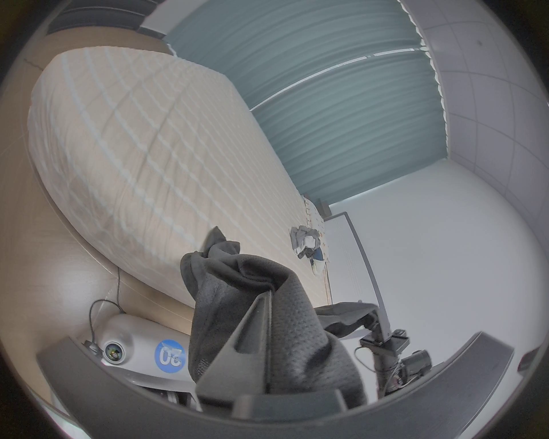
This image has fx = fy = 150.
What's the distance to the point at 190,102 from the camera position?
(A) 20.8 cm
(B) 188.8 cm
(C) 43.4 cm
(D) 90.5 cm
C
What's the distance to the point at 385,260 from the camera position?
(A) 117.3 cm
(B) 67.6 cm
A
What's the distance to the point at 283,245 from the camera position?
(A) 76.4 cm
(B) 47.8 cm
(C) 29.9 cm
A
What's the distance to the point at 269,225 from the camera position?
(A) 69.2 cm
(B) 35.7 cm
A
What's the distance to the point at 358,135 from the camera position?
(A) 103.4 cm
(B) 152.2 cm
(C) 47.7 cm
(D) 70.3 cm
B
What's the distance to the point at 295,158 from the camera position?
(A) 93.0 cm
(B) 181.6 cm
B
